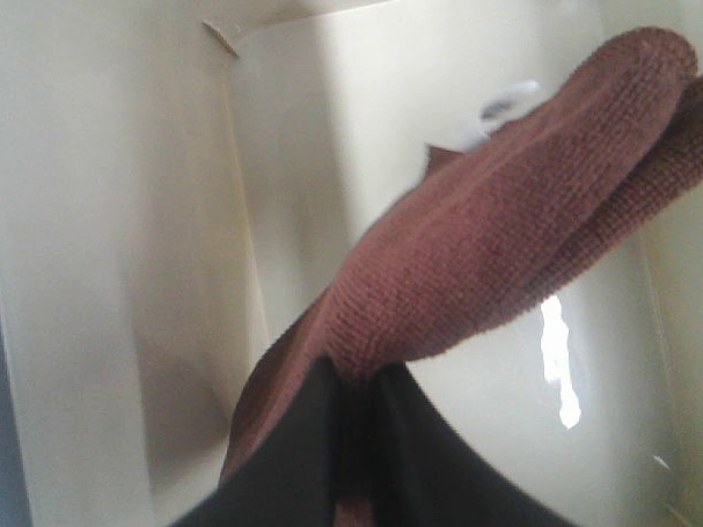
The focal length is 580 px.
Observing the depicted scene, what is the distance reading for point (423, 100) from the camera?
1.056 feet

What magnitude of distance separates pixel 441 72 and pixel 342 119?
6.1 centimetres

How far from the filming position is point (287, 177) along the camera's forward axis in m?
0.330

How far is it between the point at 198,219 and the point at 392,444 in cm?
20.9

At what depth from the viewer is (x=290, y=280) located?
1.085ft

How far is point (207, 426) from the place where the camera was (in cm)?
25.1

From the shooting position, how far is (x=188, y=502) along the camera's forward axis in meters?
0.226

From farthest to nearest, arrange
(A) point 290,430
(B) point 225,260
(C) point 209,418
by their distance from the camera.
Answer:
(B) point 225,260
(C) point 209,418
(A) point 290,430

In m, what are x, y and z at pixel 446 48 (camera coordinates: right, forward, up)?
(0.053, 0.320, 0.120)

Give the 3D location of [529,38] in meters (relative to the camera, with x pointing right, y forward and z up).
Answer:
(0.097, 0.316, 0.123)

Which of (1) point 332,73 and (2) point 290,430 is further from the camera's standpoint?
(1) point 332,73

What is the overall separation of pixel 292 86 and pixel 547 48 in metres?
0.142

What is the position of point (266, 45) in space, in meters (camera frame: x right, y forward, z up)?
(-0.048, 0.328, 0.124)

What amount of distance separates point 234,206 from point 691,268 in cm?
23.3

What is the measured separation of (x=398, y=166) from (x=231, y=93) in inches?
4.13

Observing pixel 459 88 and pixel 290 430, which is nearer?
pixel 290 430

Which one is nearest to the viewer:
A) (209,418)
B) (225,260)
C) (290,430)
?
(290,430)

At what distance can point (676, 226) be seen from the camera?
0.925ft

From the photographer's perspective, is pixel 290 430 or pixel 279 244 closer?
pixel 290 430

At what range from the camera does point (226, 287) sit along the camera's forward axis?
29.6cm

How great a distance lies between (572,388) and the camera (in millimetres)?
317

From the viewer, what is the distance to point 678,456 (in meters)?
0.313

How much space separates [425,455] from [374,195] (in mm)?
253
